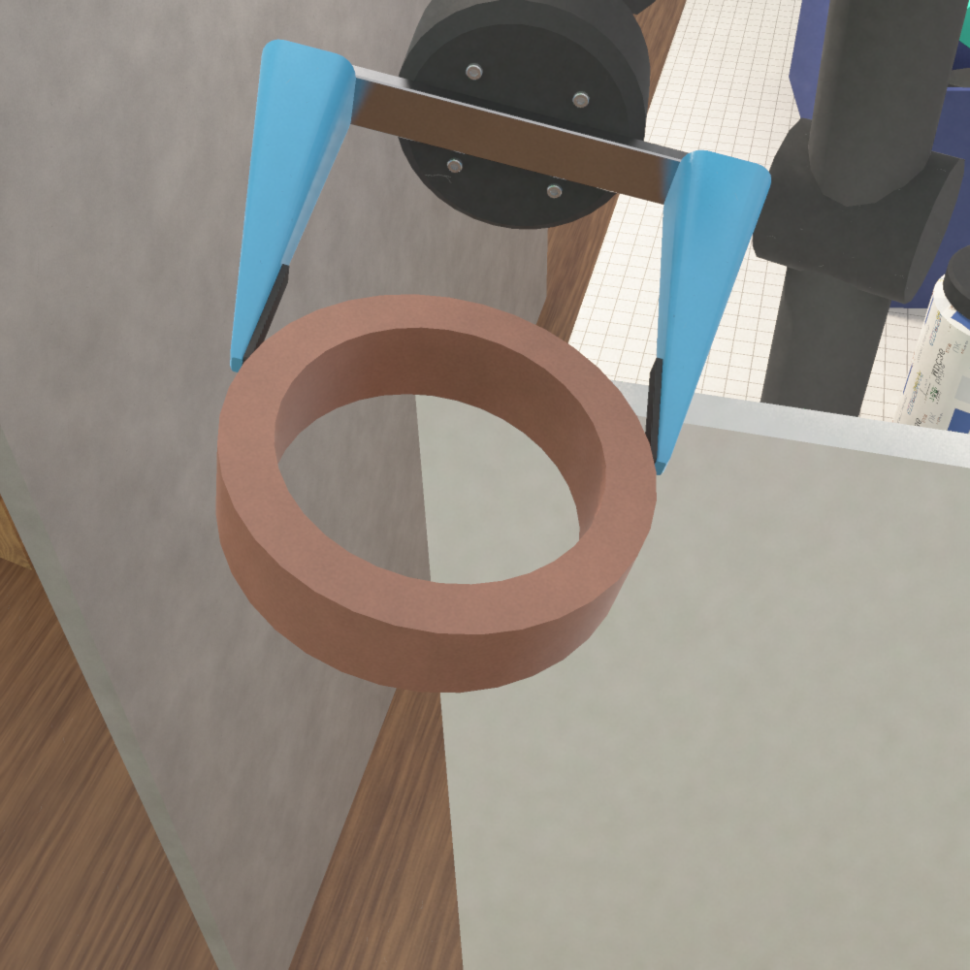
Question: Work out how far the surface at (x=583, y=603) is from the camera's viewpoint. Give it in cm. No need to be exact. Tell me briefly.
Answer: About 24 centimeters.

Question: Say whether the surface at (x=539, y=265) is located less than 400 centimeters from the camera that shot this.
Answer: yes

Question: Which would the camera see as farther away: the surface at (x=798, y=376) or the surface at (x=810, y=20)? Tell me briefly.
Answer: It would be the surface at (x=810, y=20).

